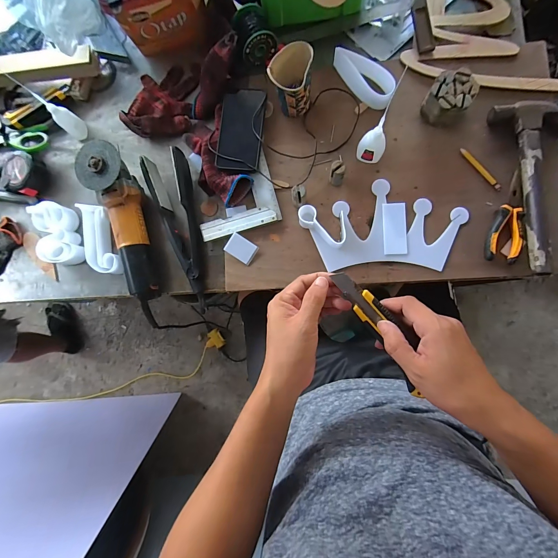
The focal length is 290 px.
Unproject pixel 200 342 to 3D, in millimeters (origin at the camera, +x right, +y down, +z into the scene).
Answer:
(-345, 281, 1292)

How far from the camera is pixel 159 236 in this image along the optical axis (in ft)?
1.977

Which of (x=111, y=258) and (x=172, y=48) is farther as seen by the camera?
(x=172, y=48)

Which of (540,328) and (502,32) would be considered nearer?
(502,32)

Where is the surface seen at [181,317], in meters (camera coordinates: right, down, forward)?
(-0.434, 0.174, 1.304)

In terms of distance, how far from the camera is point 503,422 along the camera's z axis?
10.29 inches

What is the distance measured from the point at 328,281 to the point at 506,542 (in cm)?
25.9

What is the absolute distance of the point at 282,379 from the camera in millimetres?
306

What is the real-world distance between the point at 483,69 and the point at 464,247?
341 mm

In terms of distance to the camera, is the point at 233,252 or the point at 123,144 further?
the point at 123,144

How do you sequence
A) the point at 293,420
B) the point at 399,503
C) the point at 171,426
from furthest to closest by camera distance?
the point at 171,426 → the point at 293,420 → the point at 399,503

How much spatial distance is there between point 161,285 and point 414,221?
0.494 m

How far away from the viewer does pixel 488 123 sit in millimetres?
513

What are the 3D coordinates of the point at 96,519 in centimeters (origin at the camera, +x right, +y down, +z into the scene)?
(-49.4, 64.8, 79.1)

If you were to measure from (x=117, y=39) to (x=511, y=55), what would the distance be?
783mm

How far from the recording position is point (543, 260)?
0.451 m

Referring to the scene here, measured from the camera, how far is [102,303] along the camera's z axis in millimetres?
1354

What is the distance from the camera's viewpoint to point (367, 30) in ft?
1.848

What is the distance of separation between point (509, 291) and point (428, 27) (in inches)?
42.16

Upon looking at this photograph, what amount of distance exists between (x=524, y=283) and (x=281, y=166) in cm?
118.3

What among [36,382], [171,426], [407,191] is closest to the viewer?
[407,191]

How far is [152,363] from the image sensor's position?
1.307m

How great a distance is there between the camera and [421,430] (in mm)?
340
